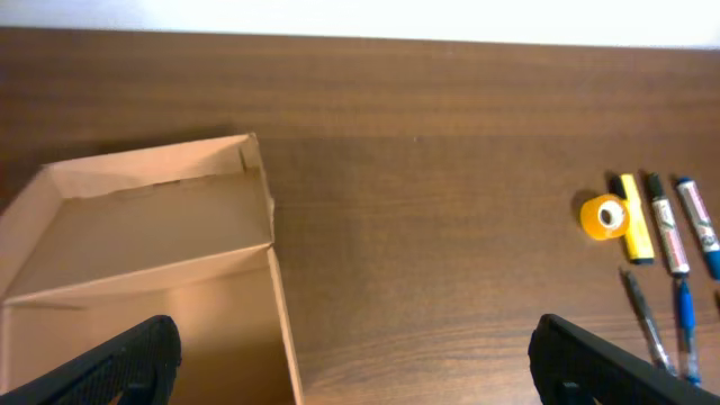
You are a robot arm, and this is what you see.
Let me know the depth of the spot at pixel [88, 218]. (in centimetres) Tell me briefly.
The spot at pixel [88, 218] sits 35.3 centimetres from the camera.
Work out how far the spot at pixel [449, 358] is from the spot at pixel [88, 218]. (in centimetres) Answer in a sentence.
The estimated distance from the spot at pixel [88, 218] to the spot at pixel [449, 358] is 39.3 centimetres.
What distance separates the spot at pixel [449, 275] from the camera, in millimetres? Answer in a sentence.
From the viewpoint of this photo, the spot at pixel [449, 275] is 417 millimetres away.
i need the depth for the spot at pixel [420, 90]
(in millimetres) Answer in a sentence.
The range from the camera to the spot at pixel [420, 90] is 482 millimetres.
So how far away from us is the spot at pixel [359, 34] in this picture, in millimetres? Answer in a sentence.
From where the picture was taken, the spot at pixel [359, 34] is about 487 millimetres away.
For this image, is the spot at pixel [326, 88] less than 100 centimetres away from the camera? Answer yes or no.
yes
